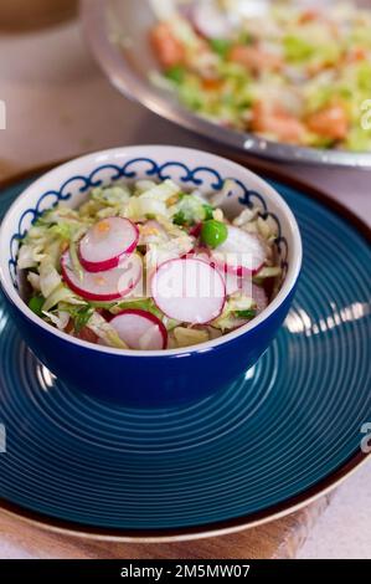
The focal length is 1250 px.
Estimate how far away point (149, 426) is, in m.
0.497
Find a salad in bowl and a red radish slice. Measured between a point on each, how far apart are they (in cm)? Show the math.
Salad in bowl: at (149, 266), depth ~ 49.5 cm
Red radish slice: at (103, 280), depth ~ 49.6 cm
Difference across the image ~ 1.9 cm
Depth difference = 49.6 - 49.5 = 0.1 cm
Straight-line distance = sqrt(difference across the image**2 + depth difference**2) = sqrt(1.9**2 + 0.1**2) = 1.9 cm
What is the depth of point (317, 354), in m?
0.525
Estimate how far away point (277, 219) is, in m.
0.522
